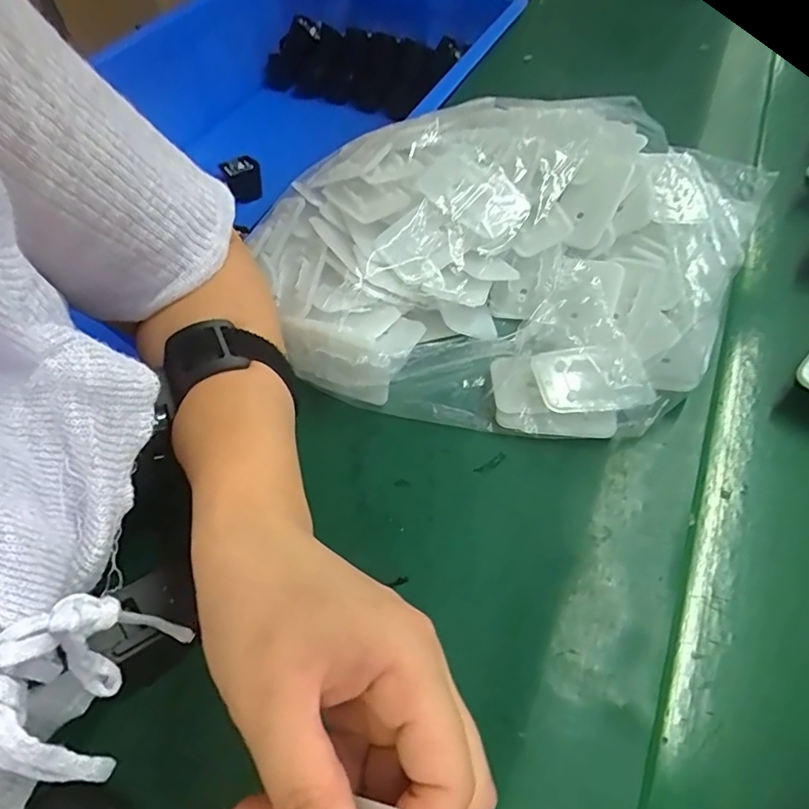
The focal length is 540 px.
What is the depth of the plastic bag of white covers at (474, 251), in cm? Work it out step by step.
Edge pixels: (247, 238), (747, 238)
True size ≈ 33.0 cm
Size in pixels = 747 - 247 = 500 px
Distance from the camera = focal length · true size / size in pixels = 540 · 33.0 / 500 = 35.6 cm
